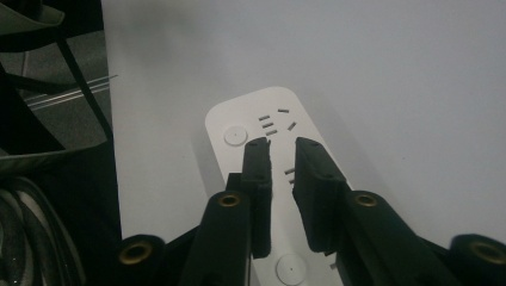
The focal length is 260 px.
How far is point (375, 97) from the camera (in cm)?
22.2
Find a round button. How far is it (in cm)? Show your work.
Location: (235, 136)
Edge pixels: (229, 143), (244, 128)
Size in the image = sqrt((244 - 229)**2 + (143 - 128)**2) = 21 px
Physical size ~ 1.4 cm
Depth = focal length * physical size / size in the image = 260 * 1.4 / 21 = 17.3 cm
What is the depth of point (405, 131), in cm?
20.3
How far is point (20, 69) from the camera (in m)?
1.26
